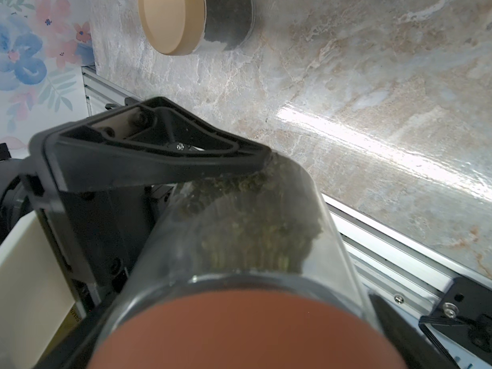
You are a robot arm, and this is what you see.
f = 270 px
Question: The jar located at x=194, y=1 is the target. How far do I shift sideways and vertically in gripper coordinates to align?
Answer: left 5.3 cm; up 9.6 cm

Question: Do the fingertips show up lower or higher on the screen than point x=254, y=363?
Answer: higher

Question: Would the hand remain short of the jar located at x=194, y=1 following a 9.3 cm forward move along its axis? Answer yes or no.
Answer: yes

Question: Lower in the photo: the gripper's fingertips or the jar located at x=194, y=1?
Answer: the gripper's fingertips

